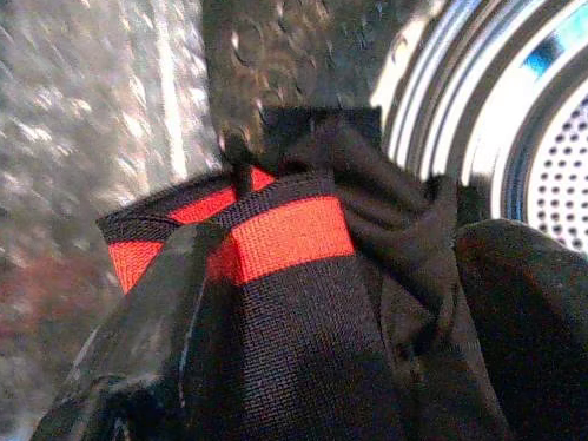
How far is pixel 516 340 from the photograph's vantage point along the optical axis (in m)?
0.077

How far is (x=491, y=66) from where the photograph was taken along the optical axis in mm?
458

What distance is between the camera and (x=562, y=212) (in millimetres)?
467

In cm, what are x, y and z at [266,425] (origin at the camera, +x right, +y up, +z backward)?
(-0.5, -4.0, -9.2)

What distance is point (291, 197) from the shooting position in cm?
11.0

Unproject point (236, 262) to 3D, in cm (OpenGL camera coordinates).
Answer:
(-1.1, -0.8, -9.4)

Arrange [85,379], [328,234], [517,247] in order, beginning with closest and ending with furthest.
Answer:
[85,379] < [517,247] < [328,234]

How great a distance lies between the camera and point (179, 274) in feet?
0.238

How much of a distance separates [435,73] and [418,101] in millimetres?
30

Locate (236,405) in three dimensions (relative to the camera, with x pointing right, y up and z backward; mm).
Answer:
(-11, -36, -92)

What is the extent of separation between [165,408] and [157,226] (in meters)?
0.061

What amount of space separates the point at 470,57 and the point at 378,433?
1.411 ft

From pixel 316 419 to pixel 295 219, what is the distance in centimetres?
4.2

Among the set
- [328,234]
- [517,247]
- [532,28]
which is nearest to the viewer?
[517,247]

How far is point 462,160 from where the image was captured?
0.467 meters

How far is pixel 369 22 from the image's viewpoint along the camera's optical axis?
418mm

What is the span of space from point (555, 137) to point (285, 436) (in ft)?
1.515

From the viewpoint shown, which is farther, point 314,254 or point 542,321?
point 314,254

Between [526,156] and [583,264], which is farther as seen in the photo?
[526,156]

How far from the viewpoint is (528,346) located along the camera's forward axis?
7.4 cm

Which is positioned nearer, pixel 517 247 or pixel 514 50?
pixel 517 247

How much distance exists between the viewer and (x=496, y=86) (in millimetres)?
463
